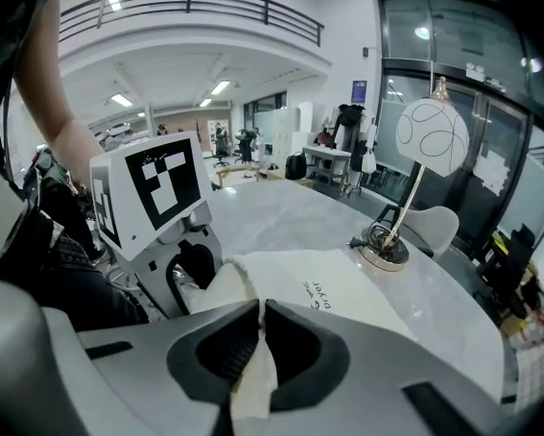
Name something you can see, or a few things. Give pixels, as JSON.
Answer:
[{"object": "printed bag", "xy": [327, 288]}]

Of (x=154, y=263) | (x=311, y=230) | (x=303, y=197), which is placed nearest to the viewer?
(x=154, y=263)

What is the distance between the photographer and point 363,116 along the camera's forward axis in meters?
1.921

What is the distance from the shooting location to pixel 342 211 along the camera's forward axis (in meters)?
0.518

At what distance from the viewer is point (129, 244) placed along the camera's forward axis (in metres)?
0.063

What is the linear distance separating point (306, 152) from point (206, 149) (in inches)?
149.60

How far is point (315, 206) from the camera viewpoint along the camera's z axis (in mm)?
537

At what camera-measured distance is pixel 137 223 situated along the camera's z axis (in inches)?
2.66

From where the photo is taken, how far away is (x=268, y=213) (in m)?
0.479

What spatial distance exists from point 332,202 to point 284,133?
3421mm

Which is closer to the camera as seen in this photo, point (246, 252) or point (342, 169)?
point (246, 252)

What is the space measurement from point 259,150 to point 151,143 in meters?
4.980

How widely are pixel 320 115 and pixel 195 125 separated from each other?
4009 mm

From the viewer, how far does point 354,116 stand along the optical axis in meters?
1.987

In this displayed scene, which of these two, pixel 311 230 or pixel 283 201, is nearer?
pixel 311 230

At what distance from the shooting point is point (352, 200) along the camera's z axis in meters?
2.427

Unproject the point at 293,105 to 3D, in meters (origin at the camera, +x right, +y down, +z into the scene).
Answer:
(0.557, -2.864, 3.221)

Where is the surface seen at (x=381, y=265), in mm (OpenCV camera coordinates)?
(263, 108, 292)
